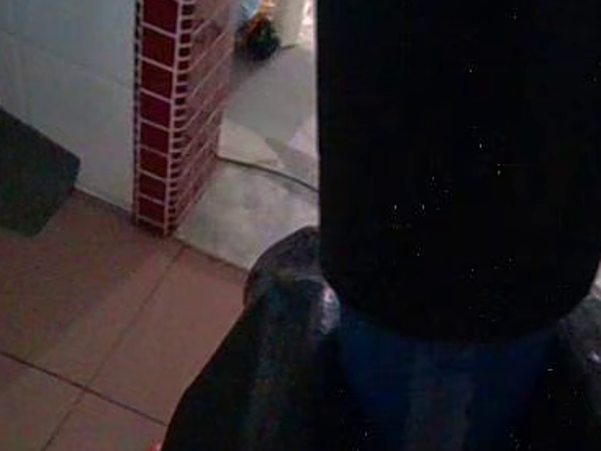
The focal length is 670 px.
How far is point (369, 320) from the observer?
2.41 inches

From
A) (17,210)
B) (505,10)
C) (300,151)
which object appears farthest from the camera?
(300,151)

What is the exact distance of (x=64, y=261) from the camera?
1.011 metres

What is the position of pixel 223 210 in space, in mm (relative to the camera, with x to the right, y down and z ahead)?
(-127, -26, 1132)

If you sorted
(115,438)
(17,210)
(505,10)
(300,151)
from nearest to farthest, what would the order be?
(505,10) < (115,438) < (17,210) < (300,151)

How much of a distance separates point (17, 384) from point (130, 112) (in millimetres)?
387

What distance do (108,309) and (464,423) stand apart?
962 mm

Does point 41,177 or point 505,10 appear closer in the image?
point 505,10

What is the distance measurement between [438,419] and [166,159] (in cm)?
92.4

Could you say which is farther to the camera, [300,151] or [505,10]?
[300,151]

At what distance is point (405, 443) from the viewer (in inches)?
2.70

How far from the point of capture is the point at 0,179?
103.0 cm

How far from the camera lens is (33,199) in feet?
3.407

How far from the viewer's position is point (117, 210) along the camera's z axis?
1.089 meters

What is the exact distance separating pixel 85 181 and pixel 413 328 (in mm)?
1085

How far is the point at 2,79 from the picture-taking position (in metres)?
1.000

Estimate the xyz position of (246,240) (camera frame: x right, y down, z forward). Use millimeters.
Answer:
(-86, 23, 1103)

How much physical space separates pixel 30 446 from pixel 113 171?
407 mm

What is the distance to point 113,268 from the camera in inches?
40.26

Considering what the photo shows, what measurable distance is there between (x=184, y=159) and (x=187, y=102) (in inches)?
4.33

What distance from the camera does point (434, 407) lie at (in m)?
0.064

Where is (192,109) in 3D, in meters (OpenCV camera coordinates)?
(-0.146, -0.159, 0.923)

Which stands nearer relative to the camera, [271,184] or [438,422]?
[438,422]
